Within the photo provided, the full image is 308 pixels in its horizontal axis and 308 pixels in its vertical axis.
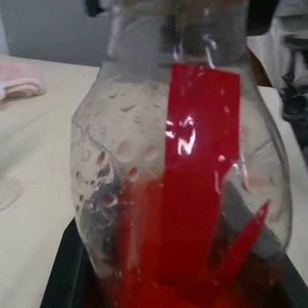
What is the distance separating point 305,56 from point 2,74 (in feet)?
1.745

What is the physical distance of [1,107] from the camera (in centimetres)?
44.4

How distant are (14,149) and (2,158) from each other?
23 mm

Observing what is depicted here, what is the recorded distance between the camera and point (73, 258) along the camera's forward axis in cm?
6.1

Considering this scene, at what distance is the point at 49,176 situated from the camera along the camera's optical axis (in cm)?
29.1

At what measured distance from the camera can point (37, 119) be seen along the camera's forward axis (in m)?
0.414

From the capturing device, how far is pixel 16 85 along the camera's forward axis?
1.580 ft

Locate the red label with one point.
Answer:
(201, 174)

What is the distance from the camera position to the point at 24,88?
490 millimetres

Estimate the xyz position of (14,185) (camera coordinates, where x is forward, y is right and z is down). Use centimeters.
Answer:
(27.5, -15.8, 3.5)

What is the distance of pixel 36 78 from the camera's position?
0.509 meters

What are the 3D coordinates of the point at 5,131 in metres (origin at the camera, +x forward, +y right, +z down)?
(0.374, -0.230, -0.035)

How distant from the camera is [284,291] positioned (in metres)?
0.063
